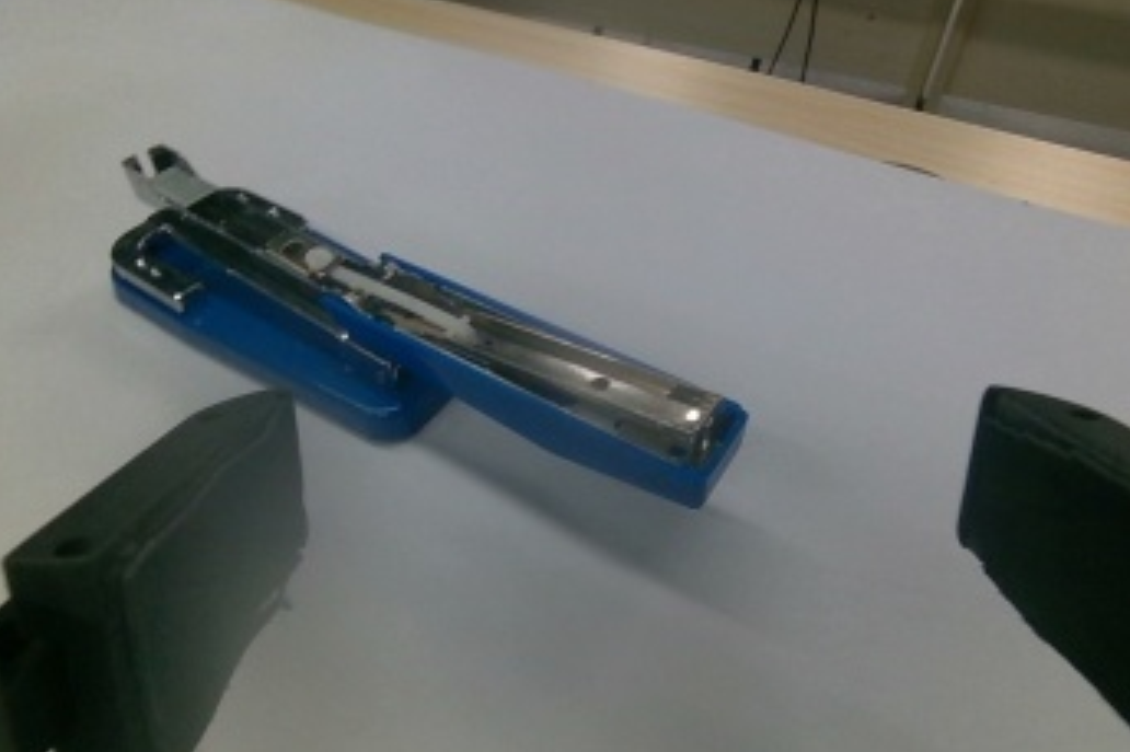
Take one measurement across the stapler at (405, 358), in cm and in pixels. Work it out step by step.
Actual size ≈ 4.8 cm
Endpoints: (370, 438), (443, 277)
Size in the image = √((443 − 370)² + (438 − 277)²) = 177 px
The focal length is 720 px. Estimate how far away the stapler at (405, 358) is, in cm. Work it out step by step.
Depth = focal length × actual size / size in the image = 720 × 4.8 / 177 = 19.5 cm
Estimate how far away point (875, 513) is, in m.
0.179
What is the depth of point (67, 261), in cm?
25.7
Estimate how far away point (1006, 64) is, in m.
1.192
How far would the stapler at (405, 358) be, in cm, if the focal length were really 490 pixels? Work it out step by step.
Depth = focal length × actual size / size in the image = 490 × 4.8 / 177 = 13.3 cm
